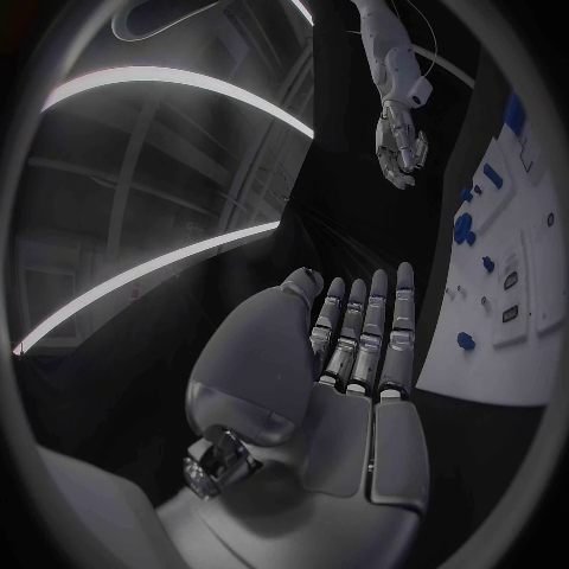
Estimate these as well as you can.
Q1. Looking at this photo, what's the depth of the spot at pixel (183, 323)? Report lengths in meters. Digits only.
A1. 0.65

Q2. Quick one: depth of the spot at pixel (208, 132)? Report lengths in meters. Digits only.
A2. 1.48

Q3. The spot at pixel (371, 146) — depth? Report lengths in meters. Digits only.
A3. 1.05

